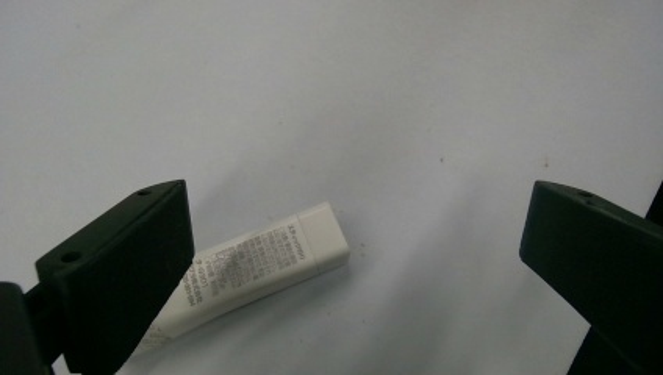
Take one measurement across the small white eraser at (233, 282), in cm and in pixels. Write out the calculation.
Physical size ≈ 2.2 cm
Endpoints: (217, 245), (244, 305)
Size in the image = √((244 − 217)² + (305 − 245)²) = 66 px
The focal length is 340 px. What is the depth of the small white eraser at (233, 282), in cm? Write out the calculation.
Depth = focal length × physical size ÷ size in the image = 340 × 2.2 ÷ 66 = 11.3 cm
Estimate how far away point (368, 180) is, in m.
0.140
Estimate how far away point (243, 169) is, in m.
0.144
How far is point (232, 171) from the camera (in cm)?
14.4
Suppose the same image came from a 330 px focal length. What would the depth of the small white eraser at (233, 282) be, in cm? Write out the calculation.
Depth = focal length × physical size ÷ size in the image = 330 × 2.2 ÷ 66 = 11.0 cm
